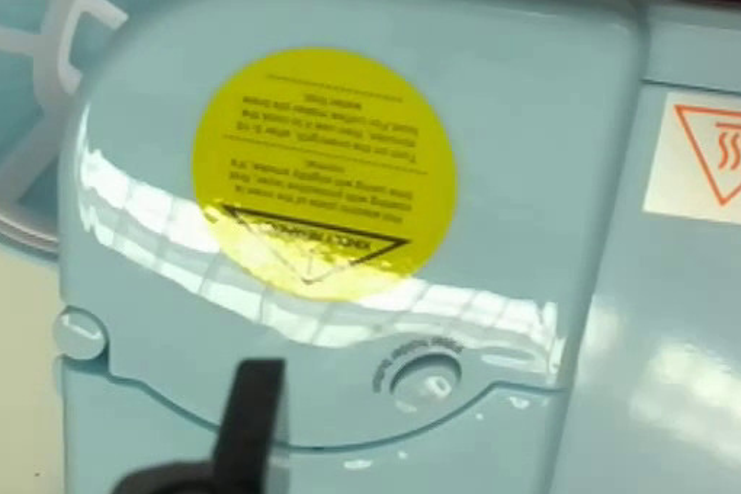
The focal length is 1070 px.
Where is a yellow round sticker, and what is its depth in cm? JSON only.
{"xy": [324, 175], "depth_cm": 25.7}
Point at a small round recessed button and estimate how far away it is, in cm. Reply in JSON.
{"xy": [427, 381], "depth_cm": 27.8}
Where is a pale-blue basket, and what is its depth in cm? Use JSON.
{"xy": [55, 22], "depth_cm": 31.2}
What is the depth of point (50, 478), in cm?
59.2
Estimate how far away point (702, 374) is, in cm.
27.1
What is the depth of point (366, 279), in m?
0.267
